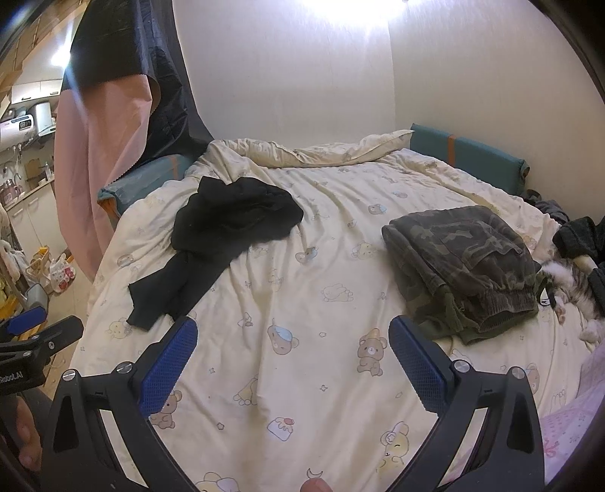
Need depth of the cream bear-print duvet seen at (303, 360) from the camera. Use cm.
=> 28 cm or so.
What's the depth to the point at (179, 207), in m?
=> Estimated at 0.65 m.
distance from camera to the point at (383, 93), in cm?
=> Close to 138 cm.
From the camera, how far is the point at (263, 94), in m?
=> Somewhere near 1.37 m.
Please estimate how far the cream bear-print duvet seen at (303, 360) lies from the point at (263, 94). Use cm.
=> 168 cm
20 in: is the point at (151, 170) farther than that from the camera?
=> Yes
